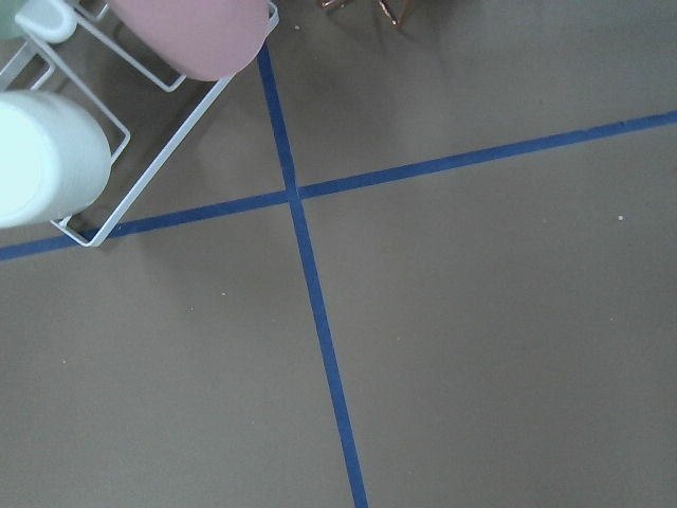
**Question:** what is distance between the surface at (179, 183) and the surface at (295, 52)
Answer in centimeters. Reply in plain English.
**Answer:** Roughly 13.3 cm.

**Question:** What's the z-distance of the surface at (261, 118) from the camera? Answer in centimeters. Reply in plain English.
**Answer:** About 37.3 cm from the camera.

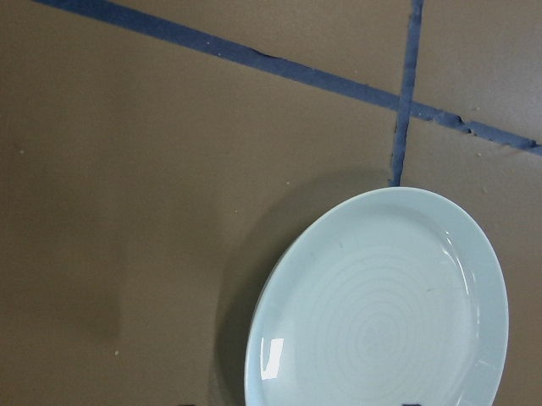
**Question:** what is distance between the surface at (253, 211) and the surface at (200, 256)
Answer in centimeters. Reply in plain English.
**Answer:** Roughly 3.6 cm.

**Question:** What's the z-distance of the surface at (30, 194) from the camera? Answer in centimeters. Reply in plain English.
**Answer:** About 16.7 cm from the camera.

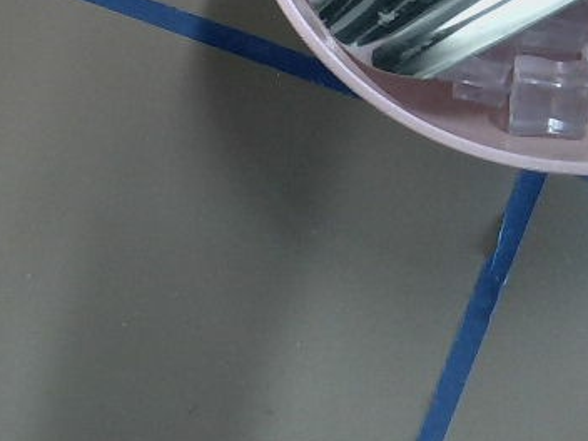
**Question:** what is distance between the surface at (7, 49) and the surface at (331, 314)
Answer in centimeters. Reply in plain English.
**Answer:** Roughly 17.9 cm.

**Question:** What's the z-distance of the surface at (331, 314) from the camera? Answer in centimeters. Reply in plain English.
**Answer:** About 32.5 cm from the camera.

